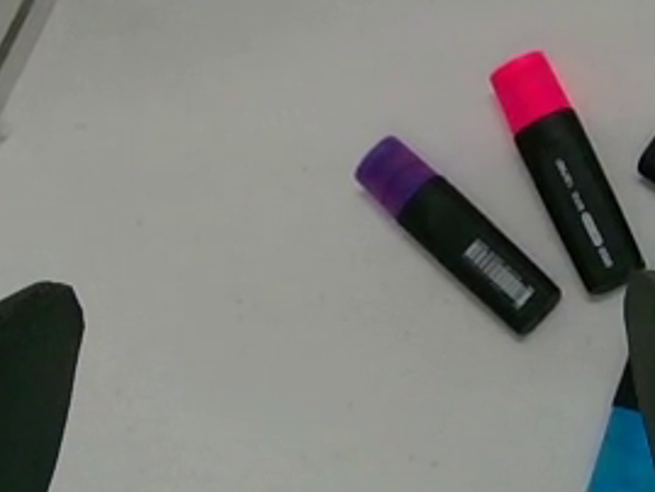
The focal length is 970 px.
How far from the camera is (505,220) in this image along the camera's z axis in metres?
0.394

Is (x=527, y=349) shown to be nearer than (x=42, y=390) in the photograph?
No

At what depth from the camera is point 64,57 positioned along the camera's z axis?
22.17 inches

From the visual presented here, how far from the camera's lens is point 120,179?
509mm

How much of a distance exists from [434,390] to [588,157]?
110 millimetres

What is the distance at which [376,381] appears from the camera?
400 millimetres

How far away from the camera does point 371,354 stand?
404 mm

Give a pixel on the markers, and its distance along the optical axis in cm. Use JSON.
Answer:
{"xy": [570, 191], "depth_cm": 36.7}

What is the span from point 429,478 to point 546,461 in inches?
1.85

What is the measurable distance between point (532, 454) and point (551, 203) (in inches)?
3.76

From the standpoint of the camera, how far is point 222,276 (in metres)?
0.456

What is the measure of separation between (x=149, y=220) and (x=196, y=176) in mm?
32

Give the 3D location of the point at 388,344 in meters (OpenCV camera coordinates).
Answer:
(0.026, 0.040, 0.402)

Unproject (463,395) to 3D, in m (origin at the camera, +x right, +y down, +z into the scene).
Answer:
(0.054, 0.058, 0.380)

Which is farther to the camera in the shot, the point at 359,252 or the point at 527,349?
the point at 359,252

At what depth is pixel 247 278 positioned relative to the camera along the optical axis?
448mm

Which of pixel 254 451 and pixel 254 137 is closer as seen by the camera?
pixel 254 451

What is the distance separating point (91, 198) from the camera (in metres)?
0.514
